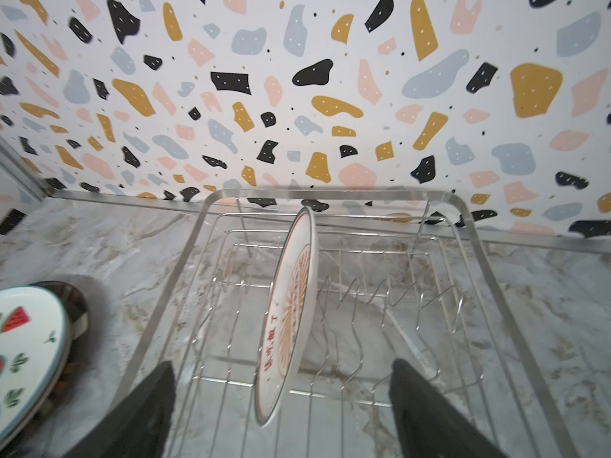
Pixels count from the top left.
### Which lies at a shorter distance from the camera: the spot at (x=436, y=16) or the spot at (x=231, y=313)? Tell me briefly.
The spot at (x=436, y=16).

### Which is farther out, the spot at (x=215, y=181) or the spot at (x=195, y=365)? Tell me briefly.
the spot at (x=215, y=181)

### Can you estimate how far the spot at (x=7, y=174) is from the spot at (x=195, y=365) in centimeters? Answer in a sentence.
The distance is about 58.9cm.

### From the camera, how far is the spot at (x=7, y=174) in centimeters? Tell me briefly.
48.6cm, roughly.

